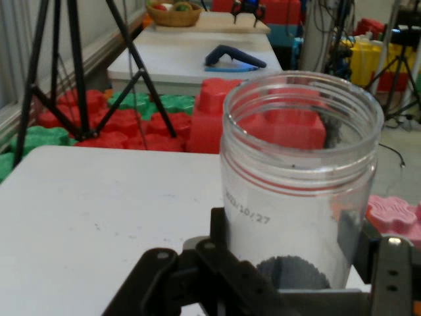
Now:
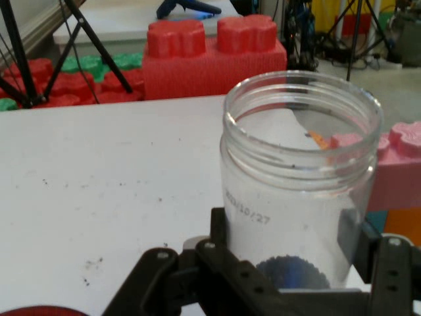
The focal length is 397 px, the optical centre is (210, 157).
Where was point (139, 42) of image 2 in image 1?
[187, 86]
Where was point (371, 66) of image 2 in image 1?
[403, 126]
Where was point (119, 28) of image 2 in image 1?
[169, 70]
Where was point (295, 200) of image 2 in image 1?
moved
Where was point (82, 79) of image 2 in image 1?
[131, 118]
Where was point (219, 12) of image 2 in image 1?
[264, 65]
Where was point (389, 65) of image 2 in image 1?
[420, 128]
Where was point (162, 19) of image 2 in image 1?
[210, 68]
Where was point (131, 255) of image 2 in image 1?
out of view
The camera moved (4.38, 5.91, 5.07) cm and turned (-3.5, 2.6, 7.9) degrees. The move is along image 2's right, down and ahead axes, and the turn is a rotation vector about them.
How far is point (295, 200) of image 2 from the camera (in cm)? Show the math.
Match in image 1: it moved, so can't triangulate
Estimated depth: about 13.4 cm
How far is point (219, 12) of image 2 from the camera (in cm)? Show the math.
Match in image 1: (264, 65)
Lens distortion: small
Without the rotation = (264, 65) rotated by (3.5, -2.6, -7.9) degrees = (232, 34)
Shift in y = 34 - 12 = 22 px
Pixels from centre = 34 - 157 = -123 px
Depth = (focal length * move down - pixels from centre * move ahead) / shift = (397 * 5.91 - (-123) * 5.07) / 22 = (2346.27 - (-623.61)) / 22 = 2969.88 / 22 = 135.0 cm
